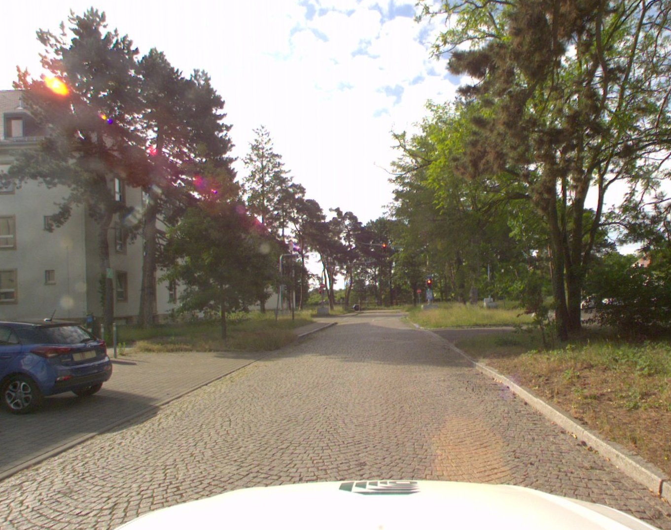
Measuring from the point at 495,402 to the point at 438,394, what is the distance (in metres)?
1.05

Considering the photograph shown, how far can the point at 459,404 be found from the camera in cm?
685

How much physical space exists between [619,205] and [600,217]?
809 mm

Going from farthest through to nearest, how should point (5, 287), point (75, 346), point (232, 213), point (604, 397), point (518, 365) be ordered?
1. point (5, 287)
2. point (232, 213)
3. point (518, 365)
4. point (75, 346)
5. point (604, 397)

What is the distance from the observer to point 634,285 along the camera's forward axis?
12.1 metres

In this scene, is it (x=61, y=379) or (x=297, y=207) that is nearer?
(x=61, y=379)

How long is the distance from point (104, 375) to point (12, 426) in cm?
195

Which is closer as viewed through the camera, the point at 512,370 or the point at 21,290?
the point at 512,370

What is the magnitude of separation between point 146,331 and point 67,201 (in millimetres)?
11435

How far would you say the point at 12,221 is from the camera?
106 ft

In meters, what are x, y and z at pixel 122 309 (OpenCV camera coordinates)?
(-15.15, 3.30, 35.61)

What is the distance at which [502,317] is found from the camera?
2720 cm

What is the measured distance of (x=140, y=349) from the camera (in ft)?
58.7

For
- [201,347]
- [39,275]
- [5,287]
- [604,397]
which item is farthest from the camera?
[5,287]

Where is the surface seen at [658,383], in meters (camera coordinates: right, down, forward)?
(4.28, 1.53, 5.88)

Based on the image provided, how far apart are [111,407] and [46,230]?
82.0 feet

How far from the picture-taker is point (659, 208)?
37.3ft

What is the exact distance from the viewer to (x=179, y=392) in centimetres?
956

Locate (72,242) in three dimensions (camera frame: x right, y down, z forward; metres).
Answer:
(-16.45, -1.27, 31.89)

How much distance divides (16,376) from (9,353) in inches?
16.7

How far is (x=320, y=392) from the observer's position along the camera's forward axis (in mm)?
8185

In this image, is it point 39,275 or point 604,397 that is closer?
point 604,397

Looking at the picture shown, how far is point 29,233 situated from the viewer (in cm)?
3222
